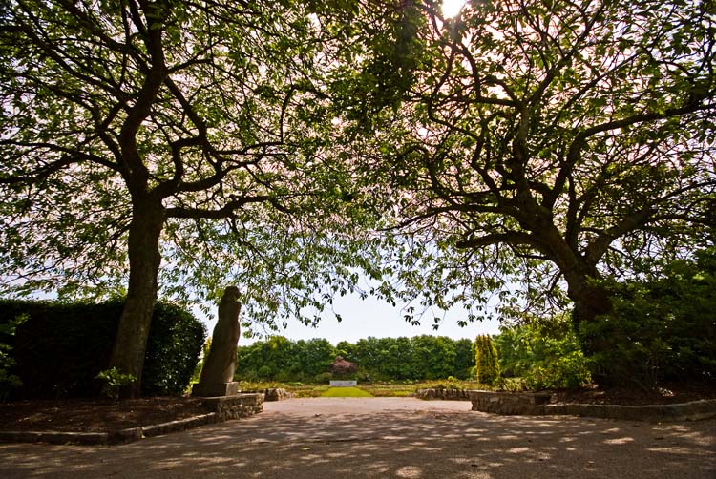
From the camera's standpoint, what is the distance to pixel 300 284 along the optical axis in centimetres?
1118

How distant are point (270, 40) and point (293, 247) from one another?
553 cm

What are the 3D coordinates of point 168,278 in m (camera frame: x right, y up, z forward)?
(-5.85, -1.19, 11.93)

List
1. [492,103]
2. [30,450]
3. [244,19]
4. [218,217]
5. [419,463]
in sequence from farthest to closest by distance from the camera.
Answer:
[218,217], [492,103], [244,19], [30,450], [419,463]

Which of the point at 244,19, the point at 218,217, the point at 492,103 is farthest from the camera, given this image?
the point at 218,217

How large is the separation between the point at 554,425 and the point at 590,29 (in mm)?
6658

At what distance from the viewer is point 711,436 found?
4.28 metres

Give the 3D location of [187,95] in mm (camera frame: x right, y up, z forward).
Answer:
(-4425, 3731, 10031)

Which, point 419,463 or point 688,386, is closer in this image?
point 419,463

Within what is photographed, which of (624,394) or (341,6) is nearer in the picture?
(341,6)

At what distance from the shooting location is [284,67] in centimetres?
855

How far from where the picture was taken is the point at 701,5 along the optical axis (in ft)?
19.4

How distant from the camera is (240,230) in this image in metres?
11.6

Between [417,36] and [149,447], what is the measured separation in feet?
23.7

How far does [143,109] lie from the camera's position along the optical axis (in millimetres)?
8609

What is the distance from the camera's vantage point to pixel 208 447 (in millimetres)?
5027

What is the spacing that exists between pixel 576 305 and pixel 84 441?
10.2 meters

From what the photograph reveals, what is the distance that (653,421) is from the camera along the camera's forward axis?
5.69 metres

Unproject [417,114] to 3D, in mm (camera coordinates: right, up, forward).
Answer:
(1356, 2854, 8781)

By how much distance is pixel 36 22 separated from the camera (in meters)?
6.76

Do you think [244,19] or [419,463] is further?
[244,19]

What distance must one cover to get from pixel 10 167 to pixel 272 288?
6832mm

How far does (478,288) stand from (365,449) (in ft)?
25.8
